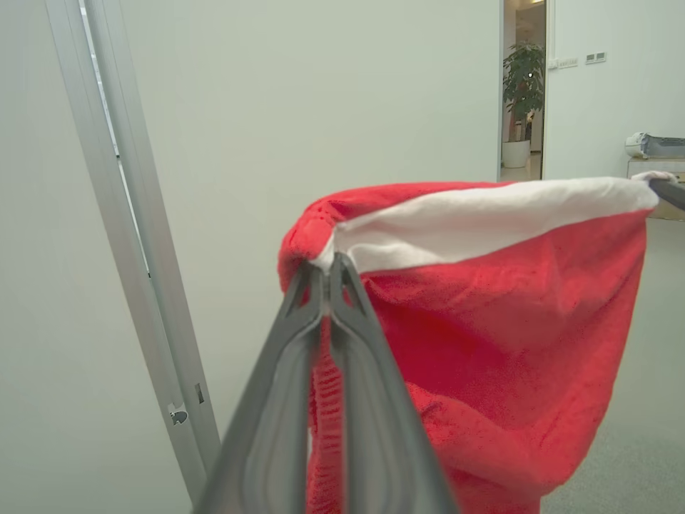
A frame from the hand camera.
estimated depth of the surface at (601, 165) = 135.6 inches
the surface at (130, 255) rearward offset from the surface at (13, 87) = 4.4 inches
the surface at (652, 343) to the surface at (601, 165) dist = 107.4 inches
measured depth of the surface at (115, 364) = 16.6 inches
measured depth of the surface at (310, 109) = 22.6 inches
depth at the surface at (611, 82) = 125.4 inches
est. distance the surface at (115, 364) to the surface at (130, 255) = 5.6 inches
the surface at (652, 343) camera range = 54.3 inches
